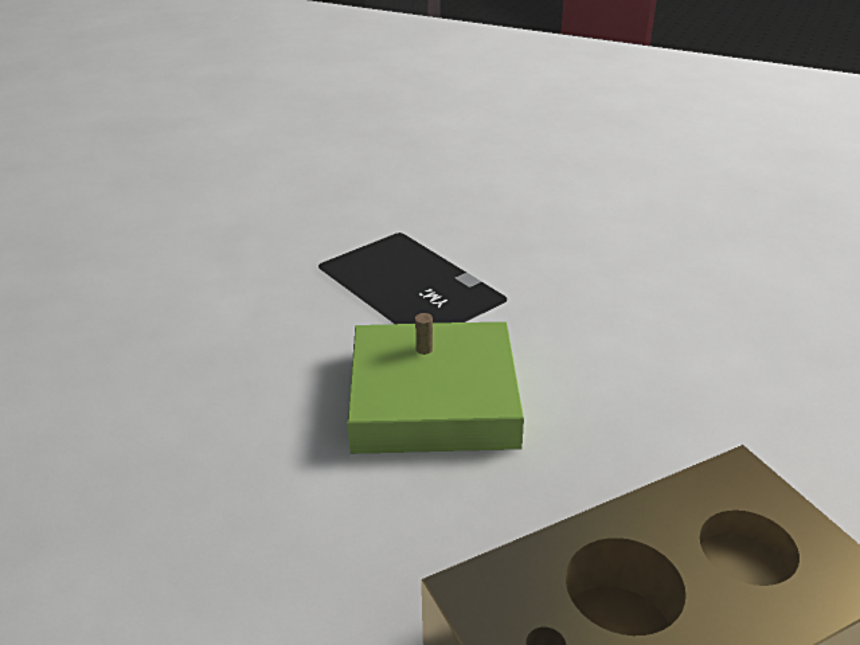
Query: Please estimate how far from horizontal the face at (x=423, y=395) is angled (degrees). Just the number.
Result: 0
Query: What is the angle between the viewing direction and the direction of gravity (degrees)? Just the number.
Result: 55
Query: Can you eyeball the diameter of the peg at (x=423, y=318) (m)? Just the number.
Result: 0.007
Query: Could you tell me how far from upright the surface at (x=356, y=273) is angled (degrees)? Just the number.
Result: 90
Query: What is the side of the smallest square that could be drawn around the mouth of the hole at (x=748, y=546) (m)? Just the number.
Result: 0.027
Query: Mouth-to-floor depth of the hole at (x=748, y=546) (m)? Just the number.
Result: 0.010
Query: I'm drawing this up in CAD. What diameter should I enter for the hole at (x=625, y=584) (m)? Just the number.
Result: 0.033
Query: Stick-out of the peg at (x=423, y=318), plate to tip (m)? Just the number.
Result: 0.016
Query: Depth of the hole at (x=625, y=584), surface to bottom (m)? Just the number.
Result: 0.022
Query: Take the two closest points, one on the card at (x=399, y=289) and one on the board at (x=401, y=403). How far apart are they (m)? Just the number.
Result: 0.008
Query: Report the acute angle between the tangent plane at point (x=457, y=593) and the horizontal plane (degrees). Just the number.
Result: 0
